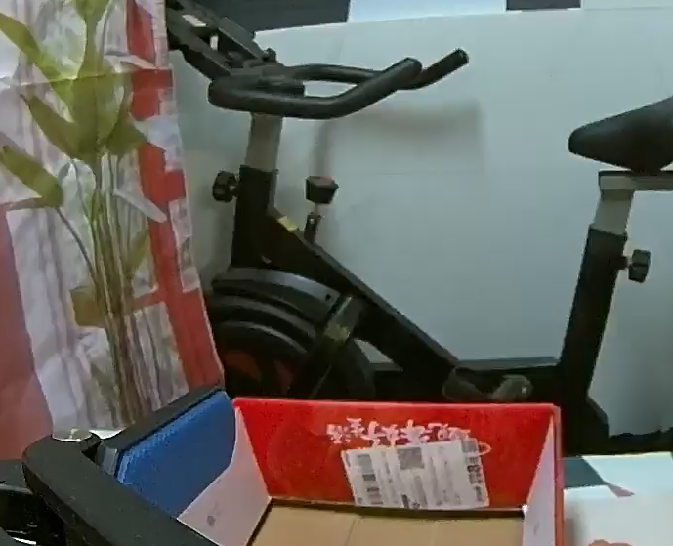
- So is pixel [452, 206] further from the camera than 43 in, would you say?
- yes
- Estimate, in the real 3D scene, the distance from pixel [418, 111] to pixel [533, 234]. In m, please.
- About 0.333 m apart.
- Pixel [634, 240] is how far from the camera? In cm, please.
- It's about 133.9 cm away.
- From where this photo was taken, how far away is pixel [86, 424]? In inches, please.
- Pixel [86, 424] sits about 36.9 in away.
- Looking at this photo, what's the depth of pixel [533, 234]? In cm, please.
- It's 139.4 cm away.
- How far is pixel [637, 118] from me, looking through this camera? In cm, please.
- 97.2 cm from the camera.
